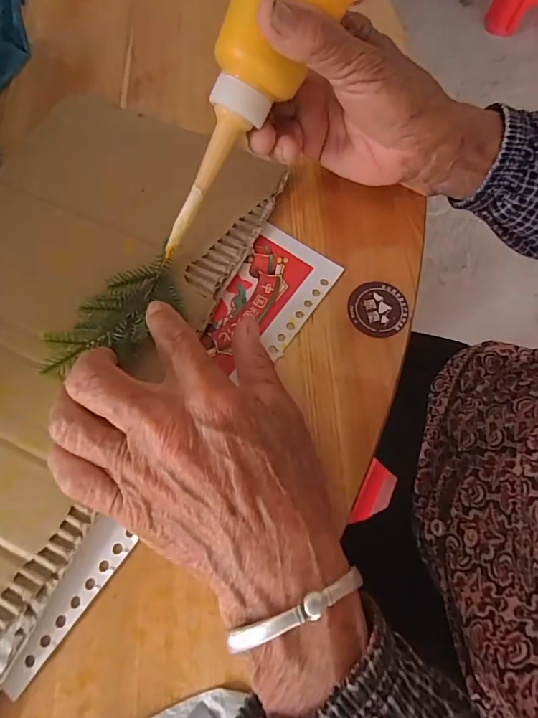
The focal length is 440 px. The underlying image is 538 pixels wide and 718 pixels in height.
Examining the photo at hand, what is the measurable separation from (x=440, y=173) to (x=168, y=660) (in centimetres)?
28.0

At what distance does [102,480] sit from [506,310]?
0.990 m

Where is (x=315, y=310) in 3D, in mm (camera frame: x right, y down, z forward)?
(28, -31, 250)

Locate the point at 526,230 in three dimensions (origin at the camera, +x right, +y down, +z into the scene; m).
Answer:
(0.174, -0.089, 0.280)

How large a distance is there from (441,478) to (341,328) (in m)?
0.214

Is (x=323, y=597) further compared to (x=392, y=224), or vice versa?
(x=392, y=224)

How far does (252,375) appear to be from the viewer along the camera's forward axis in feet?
0.726

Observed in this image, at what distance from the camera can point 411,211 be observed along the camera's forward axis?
265 millimetres

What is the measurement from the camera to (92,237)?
26.5cm

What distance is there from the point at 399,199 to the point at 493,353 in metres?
0.223

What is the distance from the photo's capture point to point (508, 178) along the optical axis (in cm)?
24.9

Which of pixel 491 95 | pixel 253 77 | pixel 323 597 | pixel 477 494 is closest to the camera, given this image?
pixel 323 597

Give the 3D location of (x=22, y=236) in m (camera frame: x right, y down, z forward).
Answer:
(-0.146, -0.077, 0.263)

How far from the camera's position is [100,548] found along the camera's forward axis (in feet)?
0.724

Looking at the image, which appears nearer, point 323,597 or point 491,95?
point 323,597

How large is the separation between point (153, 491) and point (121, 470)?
0.62 inches

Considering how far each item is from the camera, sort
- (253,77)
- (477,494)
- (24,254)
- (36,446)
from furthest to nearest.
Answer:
(477,494) > (24,254) > (36,446) > (253,77)

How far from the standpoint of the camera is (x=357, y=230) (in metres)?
0.265

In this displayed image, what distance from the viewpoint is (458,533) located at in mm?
347

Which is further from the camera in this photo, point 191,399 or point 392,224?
point 392,224

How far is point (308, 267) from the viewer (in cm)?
25.8

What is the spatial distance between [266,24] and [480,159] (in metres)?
0.144

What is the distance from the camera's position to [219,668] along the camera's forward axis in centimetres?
20.5
